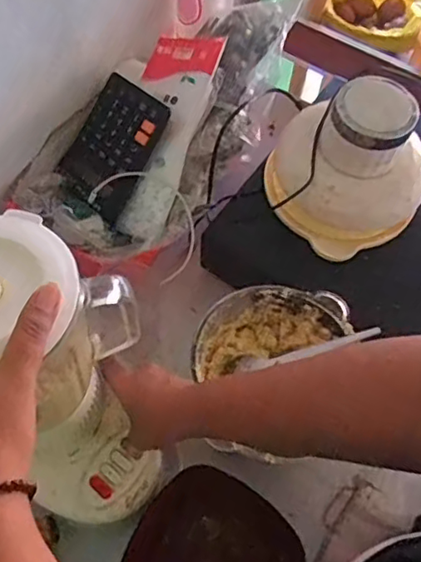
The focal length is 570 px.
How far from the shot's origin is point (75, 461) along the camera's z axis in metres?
0.581

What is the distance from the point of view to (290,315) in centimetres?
67.7

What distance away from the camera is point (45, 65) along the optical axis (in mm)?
629

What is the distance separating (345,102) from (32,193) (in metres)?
0.376

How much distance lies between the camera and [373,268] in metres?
0.765

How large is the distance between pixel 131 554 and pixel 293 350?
0.257 m

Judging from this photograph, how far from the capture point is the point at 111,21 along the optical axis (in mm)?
688

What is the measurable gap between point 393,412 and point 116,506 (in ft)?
0.992

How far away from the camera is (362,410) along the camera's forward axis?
422mm

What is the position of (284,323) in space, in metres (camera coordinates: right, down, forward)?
(0.082, 0.046, 0.674)

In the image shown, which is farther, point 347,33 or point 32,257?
point 347,33

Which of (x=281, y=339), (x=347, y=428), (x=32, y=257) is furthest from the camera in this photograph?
(x=281, y=339)

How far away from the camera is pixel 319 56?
931 mm

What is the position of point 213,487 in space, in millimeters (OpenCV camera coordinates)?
(1, 196, 588)

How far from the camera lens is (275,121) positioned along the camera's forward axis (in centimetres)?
87.2

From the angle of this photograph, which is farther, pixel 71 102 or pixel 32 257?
pixel 71 102

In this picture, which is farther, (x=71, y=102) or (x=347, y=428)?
(x=71, y=102)

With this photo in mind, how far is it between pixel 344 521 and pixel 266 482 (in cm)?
8.4

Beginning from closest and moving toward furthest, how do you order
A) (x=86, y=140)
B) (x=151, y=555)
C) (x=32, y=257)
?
(x=32, y=257) < (x=151, y=555) < (x=86, y=140)

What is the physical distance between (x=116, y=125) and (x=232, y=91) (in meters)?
0.154

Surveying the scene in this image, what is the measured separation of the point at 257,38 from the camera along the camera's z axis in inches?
27.89

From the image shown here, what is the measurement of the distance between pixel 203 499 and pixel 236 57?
501 mm

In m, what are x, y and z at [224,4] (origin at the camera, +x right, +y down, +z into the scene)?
(0.020, -0.381, 0.759)
